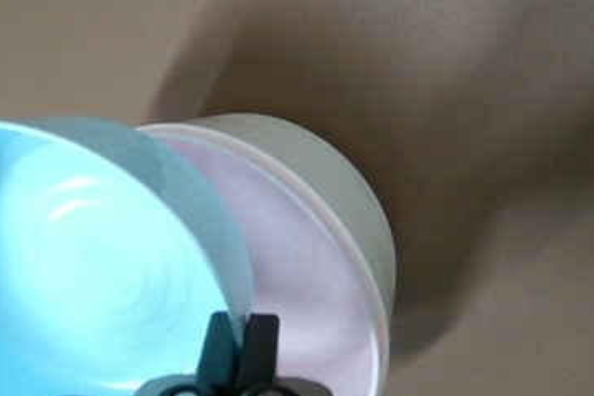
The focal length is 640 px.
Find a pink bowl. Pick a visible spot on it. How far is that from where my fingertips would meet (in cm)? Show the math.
Where the fingertips would meet: at (247, 352), depth ≈ 16.4 cm
Pink bowl: at (304, 281), depth ≈ 21.4 cm
Forward = object depth − fingertip depth = 21.4 − 16.4 = 5.0 cm
Right of the fingertips ≈ 1.6 cm
Down from the fingertips ≈ -0.5 cm
Distance = √(forward² + right² + down²) = √(5.0² + 1.6² + (-0.5)²) = 5.3 cm
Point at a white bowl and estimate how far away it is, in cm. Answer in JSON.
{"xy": [327, 165], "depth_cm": 20.1}
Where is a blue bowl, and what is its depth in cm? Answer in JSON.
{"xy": [5, 268], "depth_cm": 20.0}
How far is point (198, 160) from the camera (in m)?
0.207
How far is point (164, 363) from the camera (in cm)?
20.0
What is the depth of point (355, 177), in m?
0.211
